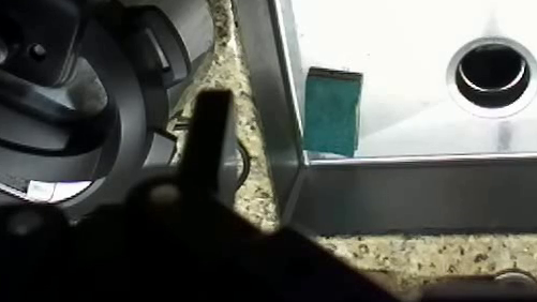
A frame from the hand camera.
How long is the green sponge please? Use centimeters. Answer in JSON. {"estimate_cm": 11.3}
